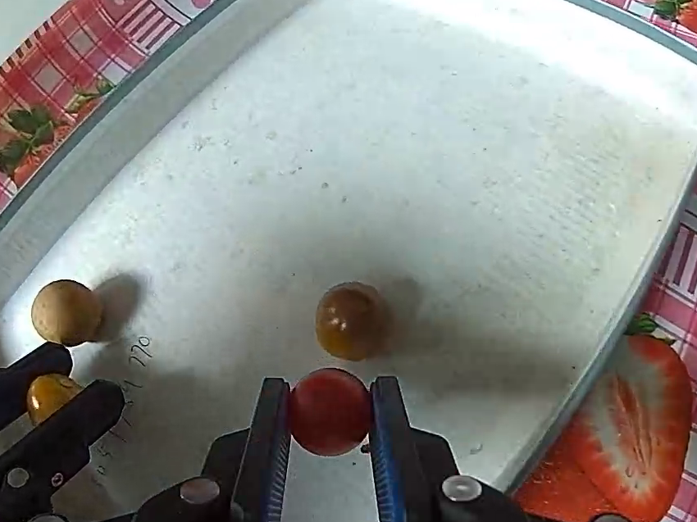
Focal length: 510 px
> Which of the tan fruit @ (x=67, y=309) or the red tomato @ (x=331, y=401) could the wrist camera touch with a longer straight move?
A: the tan fruit
B: the red tomato
A: the tan fruit
> If the hand sits mid-frame, which side of it, left or right, has more room to spare because of the tan fruit @ (x=67, y=309)?
A: left
B: right
B: right
> Dragging the mouse pointer from the red tomato @ (x=331, y=401) to the tan fruit @ (x=67, y=309) in this image, which way would it move, right or left?
A: right
B: left
B: left
